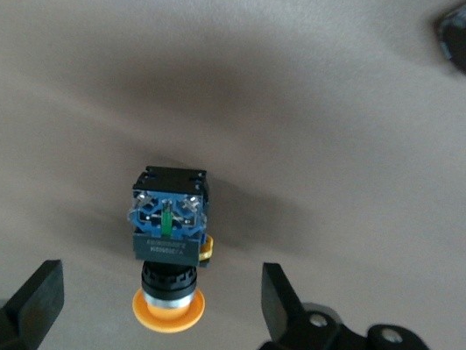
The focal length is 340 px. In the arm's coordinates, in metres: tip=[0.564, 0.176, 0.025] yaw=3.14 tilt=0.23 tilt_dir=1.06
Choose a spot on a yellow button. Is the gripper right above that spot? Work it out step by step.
Yellow button: pixel (168, 242)
Spot straight below the gripper: (167, 264)
Gap right in the picture ≈ 0.001 m
Gap up in the picture ≈ 0.015 m
Picture right, in the arm's axes = (cos(yaw), sin(yaw)) = (cos(3.14), sin(3.14)) = (-1.000, 0.002)
Picture up, in the arm's axes = (-sin(yaw), cos(yaw)) = (-0.002, -1.000)
Move = gap right × picture right + gap up × picture up = 0.001 × (-1.000, 0.002) + 0.015 × (-0.002, -1.000) = (-0.001, -0.015) m
Goal = tip + move = (0.564, 0.176) + (-0.001, -0.015) = (0.563, 0.161) m
Distance to move = √((-0.001)² + (-0.015)²) = 0.015 m
Lined up (within 0.02 m)? 0.015 < 0.02, so yes
